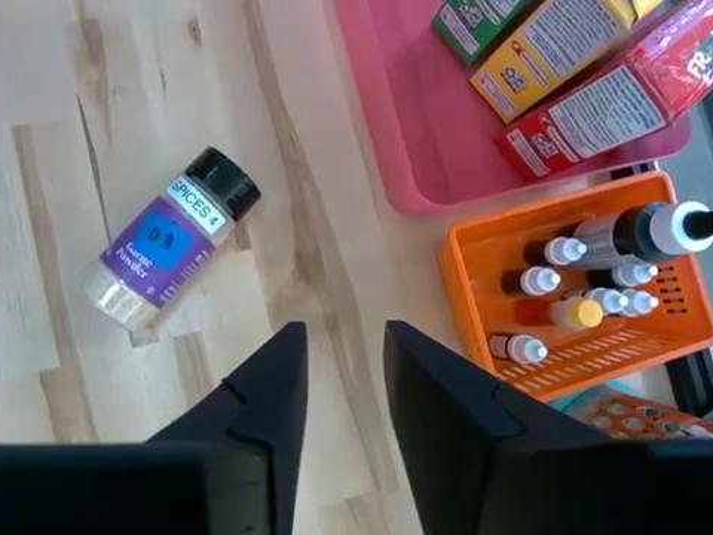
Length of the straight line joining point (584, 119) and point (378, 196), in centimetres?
13.0 cm
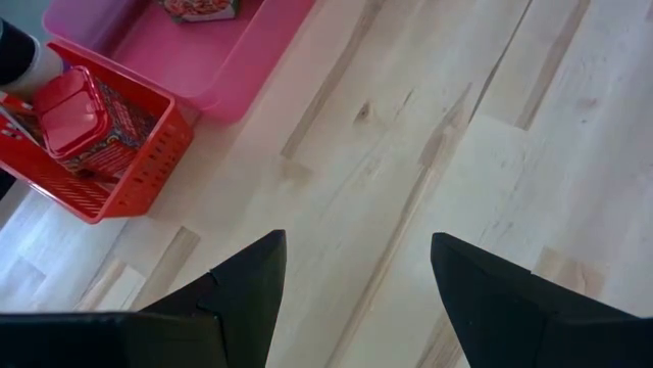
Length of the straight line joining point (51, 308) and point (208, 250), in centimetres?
15.1 cm
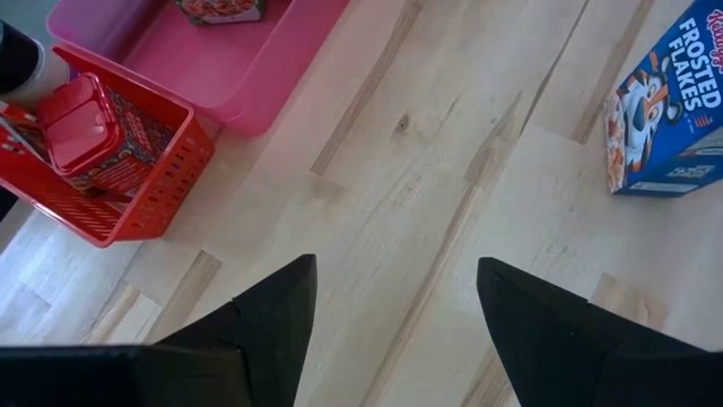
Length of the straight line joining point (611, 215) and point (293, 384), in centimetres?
25.2 cm
